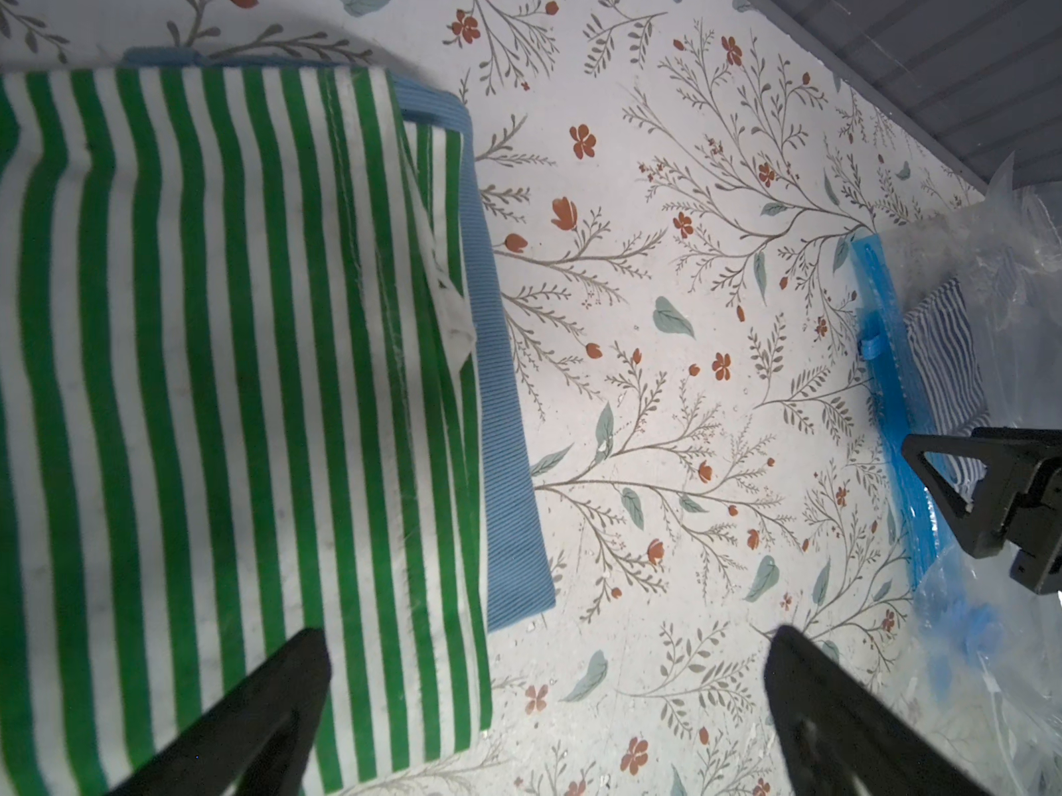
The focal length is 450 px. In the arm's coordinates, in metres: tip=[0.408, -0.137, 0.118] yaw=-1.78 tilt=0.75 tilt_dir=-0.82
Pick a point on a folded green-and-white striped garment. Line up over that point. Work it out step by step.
Folded green-and-white striped garment: pixel (184, 379)
Going straight down, the gripper lands at: (468, 589)
Error right in the image: about -0.073 m
Error up in the image: about 0.056 m
Image right, in the arm's axes = (cos(yaw), sin(yaw)) = (cos(-1.78), sin(-1.78)) = (-0.208, -0.978)
Image up, in the arm's axes = (-sin(yaw), cos(yaw)) = (0.978, -0.208)
Move = error right * image right + error up * image up = -0.073 * (-0.208, -0.978) + 0.056 * (0.978, -0.208) = (0.070, 0.060) m
New position = tip + move = (0.408, -0.137) + (0.070, 0.060) = (0.478, -0.077) m
Length of the move = sqrt(0.070^2 + 0.060^2) = 0.092 m
Lined up before the move (within 0.02 m)? 0.092 >= 0.02, so no
